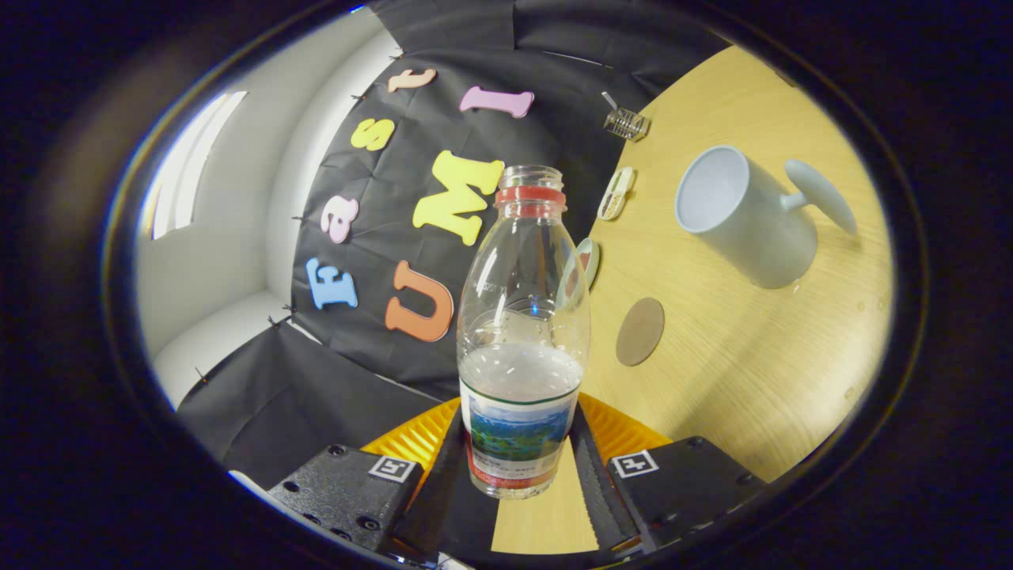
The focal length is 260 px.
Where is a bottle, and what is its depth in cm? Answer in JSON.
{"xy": [522, 317], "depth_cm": 9.2}
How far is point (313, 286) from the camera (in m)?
0.99
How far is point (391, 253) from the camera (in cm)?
88.7
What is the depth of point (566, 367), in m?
0.10
